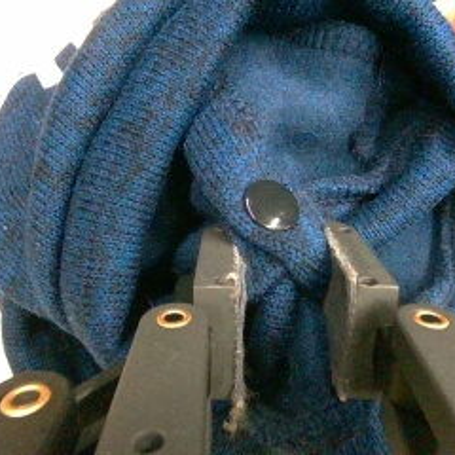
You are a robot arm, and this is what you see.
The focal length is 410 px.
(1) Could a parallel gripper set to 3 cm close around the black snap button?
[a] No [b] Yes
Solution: b
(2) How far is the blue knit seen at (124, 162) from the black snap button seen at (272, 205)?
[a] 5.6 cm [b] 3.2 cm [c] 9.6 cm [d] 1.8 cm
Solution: b
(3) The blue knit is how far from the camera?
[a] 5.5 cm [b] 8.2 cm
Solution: b
